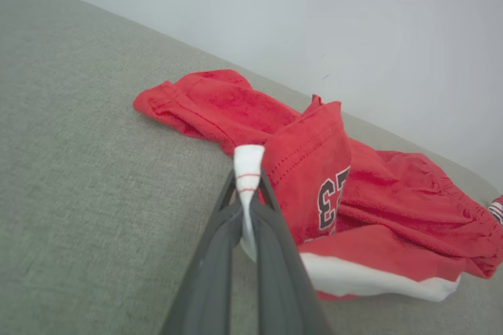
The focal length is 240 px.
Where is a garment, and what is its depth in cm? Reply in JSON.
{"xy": [391, 230], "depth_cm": 19.4}
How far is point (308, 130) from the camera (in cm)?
13.3
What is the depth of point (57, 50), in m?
0.217
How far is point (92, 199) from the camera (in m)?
0.143
